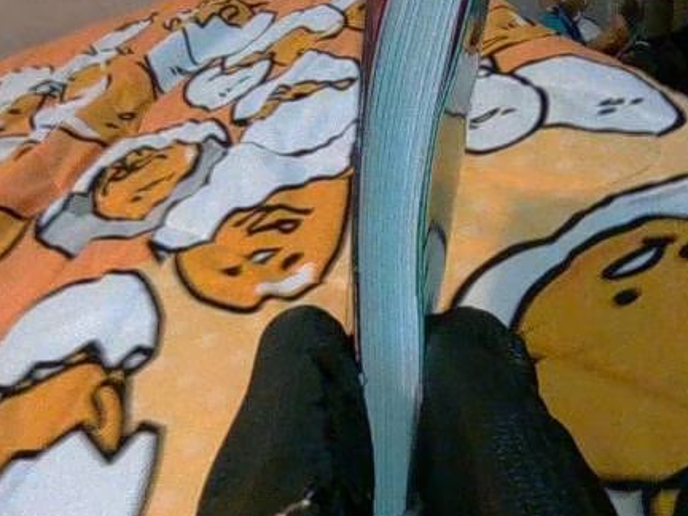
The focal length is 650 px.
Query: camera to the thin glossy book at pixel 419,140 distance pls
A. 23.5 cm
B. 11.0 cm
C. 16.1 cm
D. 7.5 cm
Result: D
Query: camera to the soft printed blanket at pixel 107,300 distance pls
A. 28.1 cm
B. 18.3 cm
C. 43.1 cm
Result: C
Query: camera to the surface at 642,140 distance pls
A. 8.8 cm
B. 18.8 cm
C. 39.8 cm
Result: C
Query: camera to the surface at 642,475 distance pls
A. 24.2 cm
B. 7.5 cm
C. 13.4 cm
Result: A
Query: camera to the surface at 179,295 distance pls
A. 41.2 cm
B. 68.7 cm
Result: A
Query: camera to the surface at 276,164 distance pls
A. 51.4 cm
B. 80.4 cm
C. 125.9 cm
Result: A
